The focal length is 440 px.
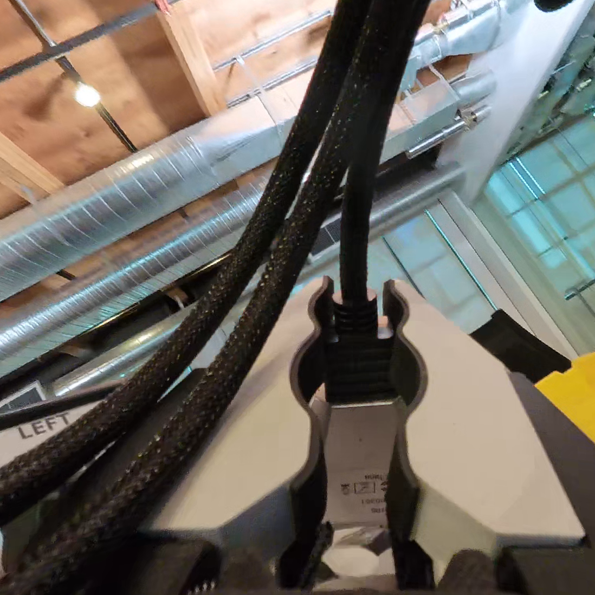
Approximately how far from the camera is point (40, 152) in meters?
3.223

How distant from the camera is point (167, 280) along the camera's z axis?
3.890m

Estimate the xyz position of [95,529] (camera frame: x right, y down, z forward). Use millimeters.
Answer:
(-27, 33, 63)

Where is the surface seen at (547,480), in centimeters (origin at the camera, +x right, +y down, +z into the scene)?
(4.1, 3.0, 6.4)

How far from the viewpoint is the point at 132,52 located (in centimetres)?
292.7

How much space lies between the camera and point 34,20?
2.499m

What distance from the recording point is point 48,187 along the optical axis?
3.177m

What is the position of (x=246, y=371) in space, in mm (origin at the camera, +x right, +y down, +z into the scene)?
(-9, 15, 85)

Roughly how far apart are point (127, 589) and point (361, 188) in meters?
0.084

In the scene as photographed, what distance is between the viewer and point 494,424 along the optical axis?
0.246 feet

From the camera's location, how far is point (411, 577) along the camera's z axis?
0.452 ft

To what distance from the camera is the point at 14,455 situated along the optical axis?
67.5 cm

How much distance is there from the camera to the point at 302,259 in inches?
3.69
